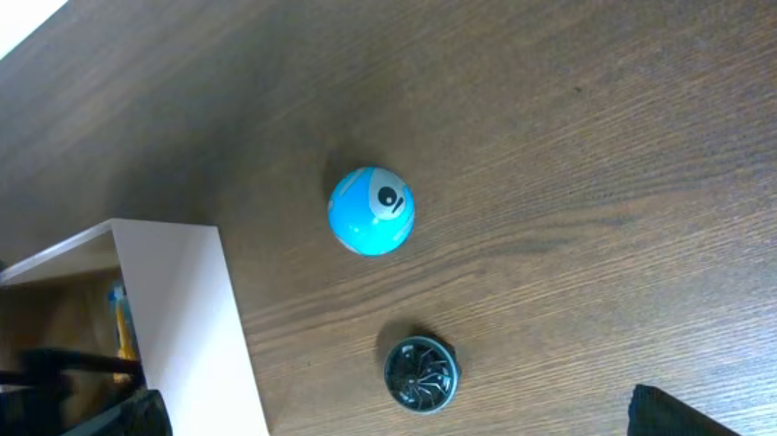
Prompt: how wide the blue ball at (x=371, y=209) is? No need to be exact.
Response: 58 mm

